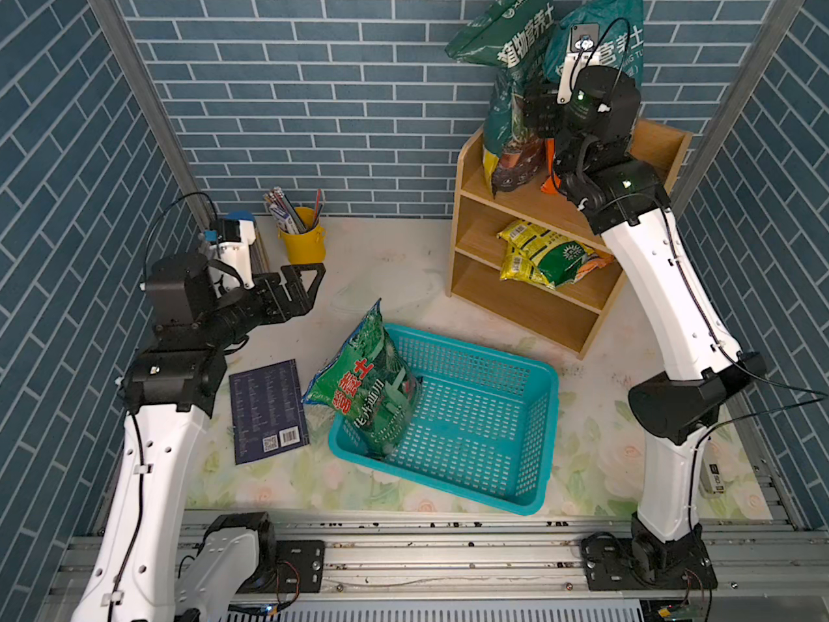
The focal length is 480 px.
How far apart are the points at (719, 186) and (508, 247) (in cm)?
53.1
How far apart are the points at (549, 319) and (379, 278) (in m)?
0.397
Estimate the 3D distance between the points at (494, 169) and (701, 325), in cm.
39.3
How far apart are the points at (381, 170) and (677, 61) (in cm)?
65.2
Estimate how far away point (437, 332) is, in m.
1.034
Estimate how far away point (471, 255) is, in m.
0.953
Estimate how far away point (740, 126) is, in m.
0.999
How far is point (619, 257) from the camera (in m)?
0.529
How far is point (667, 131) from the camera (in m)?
0.829
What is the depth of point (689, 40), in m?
0.908
